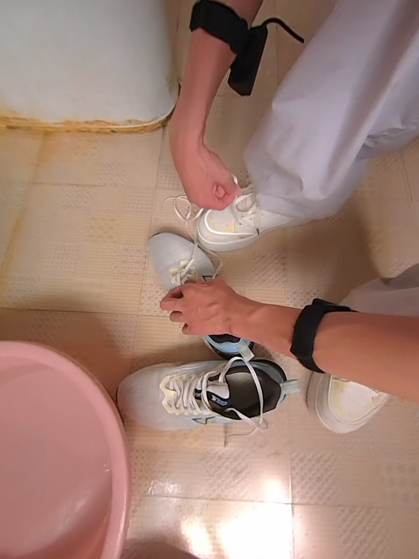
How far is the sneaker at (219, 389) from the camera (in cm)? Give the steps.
Edge pixels: (117, 396), (299, 389)
Real span across the view ~ 30.4 cm
Span in the image = sqrt((299 - 117)**2 + (396 - 389)**2) = 182 px
Focal length ~ 240 px
Depth = focal length * real span / span in the image = 240 * 30.4 / 182 = 40.1 cm
